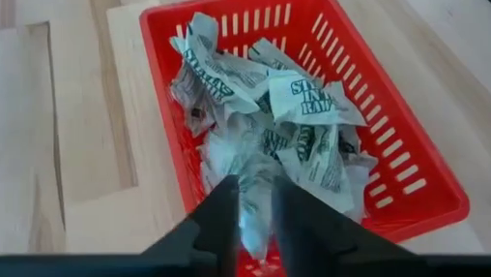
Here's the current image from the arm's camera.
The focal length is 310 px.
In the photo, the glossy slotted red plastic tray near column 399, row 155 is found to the right of the gripper.
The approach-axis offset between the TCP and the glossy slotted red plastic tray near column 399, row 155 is 4.7 centimeters.
